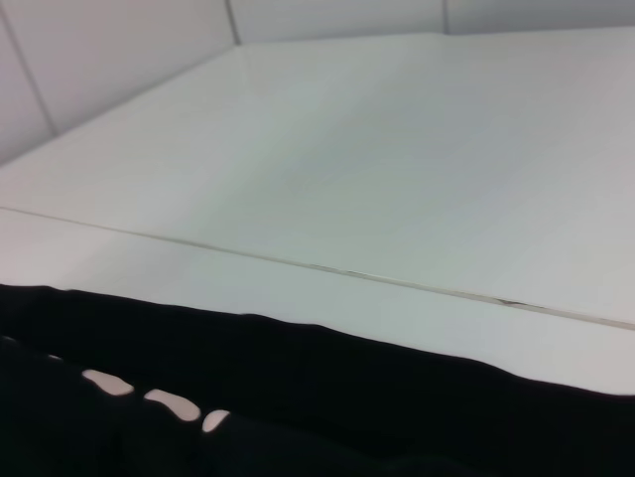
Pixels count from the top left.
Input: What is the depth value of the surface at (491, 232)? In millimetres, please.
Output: 438 millimetres.
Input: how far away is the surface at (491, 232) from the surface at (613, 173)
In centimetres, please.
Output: 12.1 centimetres.
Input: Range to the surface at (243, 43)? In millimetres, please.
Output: 1102 millimetres.
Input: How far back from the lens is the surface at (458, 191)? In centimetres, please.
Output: 49.9 centimetres.
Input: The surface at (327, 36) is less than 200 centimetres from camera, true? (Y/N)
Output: Y.
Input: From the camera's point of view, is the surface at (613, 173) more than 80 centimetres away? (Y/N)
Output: N.
